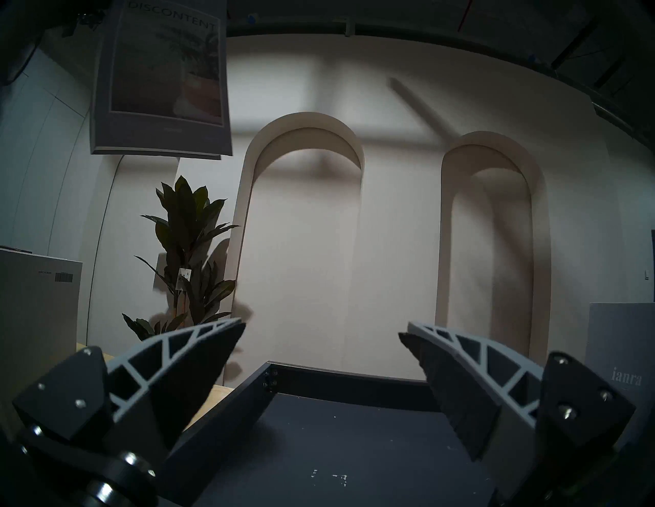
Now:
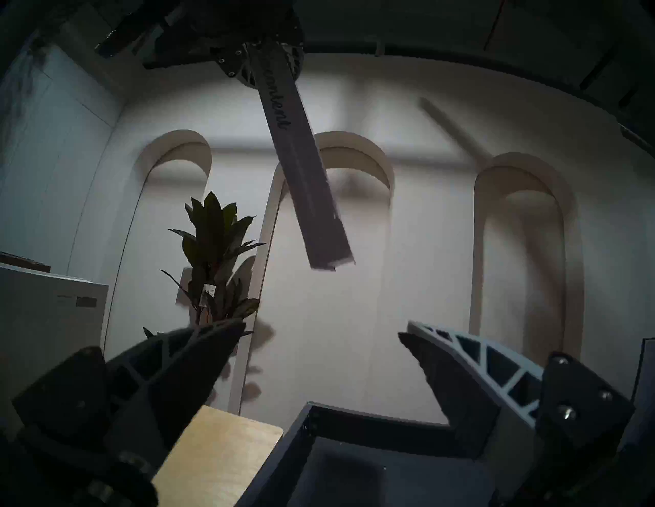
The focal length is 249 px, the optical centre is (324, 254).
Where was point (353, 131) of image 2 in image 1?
[323, 112]
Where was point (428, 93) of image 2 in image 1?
[398, 73]
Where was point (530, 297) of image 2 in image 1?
[496, 271]
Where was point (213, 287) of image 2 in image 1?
[189, 271]
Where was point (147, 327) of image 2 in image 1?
[126, 313]
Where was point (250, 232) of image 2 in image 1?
[223, 215]
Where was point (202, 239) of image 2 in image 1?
[175, 224]
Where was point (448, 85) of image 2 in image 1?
[418, 65]
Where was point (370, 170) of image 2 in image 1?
[341, 150]
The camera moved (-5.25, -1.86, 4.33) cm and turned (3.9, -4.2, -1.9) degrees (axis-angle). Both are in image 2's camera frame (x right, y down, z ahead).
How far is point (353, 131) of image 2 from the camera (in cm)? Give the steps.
Same point in image 1: (323, 112)
Lens distortion: small
With the camera's turn undone = (323, 112) rotated by (-3.9, 4.2, 1.9) degrees = (345, 134)
Parallax in x = 345 - 353 = -8 px, too small to triangulate
Depth by eye ≈ 164.9 cm
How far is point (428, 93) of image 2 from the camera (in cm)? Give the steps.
Same point in image 1: (398, 73)
Lens distortion: too large to triangulate
Depth by eye ≈ 165.1 cm
